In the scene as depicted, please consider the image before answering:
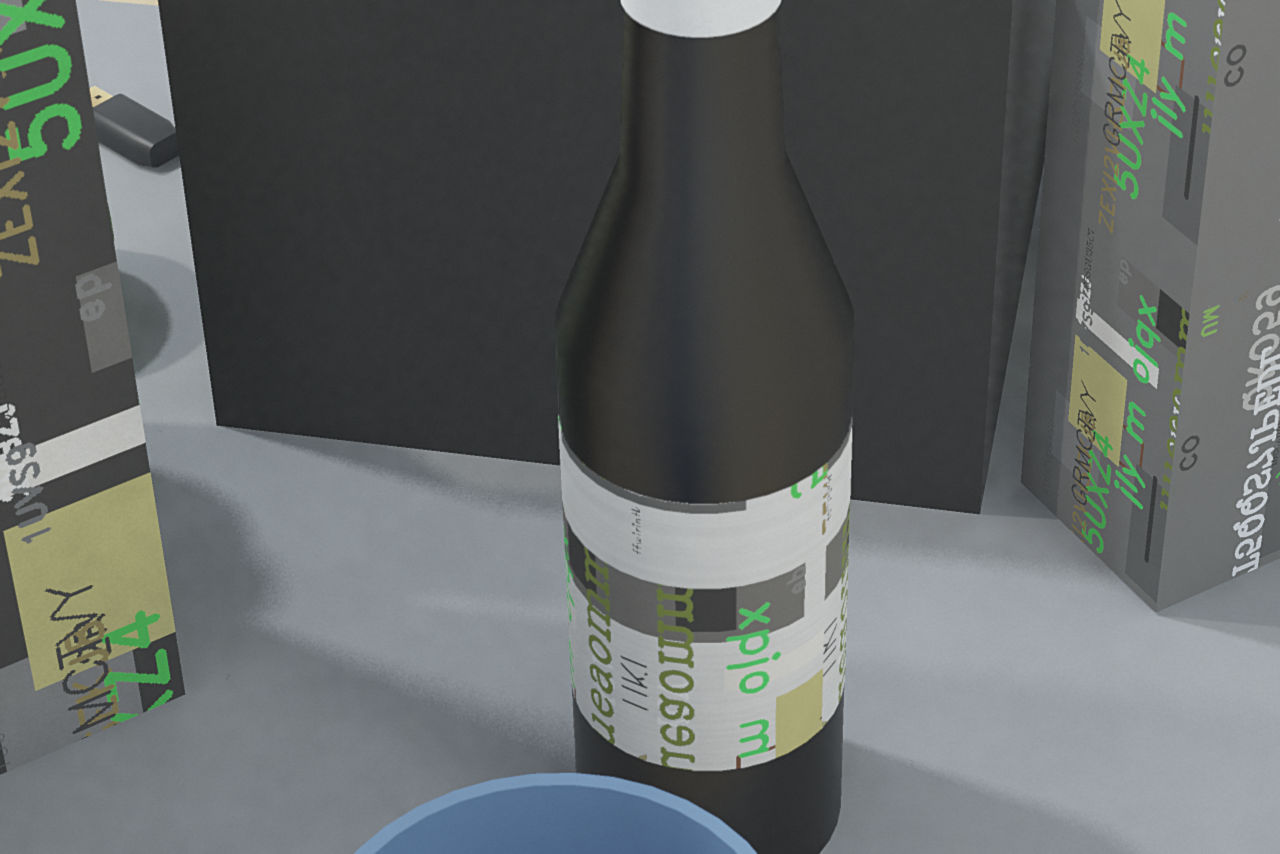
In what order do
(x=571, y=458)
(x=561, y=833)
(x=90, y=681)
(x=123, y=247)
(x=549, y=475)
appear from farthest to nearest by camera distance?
(x=123, y=247)
(x=549, y=475)
(x=90, y=681)
(x=571, y=458)
(x=561, y=833)

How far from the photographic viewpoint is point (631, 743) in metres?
0.673

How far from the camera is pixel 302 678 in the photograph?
0.752 m

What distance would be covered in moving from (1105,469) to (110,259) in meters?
0.247

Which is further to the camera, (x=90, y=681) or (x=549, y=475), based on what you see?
(x=549, y=475)

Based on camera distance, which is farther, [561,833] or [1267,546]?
[1267,546]

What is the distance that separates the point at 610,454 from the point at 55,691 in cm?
17.2

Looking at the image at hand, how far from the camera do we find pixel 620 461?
2.044 feet

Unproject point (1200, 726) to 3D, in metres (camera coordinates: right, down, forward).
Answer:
(0.130, 0.070, 0.734)

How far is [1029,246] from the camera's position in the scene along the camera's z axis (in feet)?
2.883

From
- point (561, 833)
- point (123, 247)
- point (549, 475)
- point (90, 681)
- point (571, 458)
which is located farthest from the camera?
point (123, 247)

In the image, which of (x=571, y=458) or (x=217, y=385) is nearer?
(x=571, y=458)

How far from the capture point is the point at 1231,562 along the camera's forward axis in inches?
30.20

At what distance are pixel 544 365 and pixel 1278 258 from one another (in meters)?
0.187

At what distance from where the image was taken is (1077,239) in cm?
73.6

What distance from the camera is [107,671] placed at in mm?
730

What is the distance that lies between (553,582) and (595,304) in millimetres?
176

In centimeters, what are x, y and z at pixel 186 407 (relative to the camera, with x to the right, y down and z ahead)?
(-11.9, -0.5, 83.2)

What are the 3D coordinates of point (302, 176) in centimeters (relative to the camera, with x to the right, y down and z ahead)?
(-8.2, -6.1, 76.8)

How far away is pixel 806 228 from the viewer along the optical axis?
61.0 cm

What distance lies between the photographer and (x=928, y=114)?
0.720 metres

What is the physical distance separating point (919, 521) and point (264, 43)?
0.201 metres
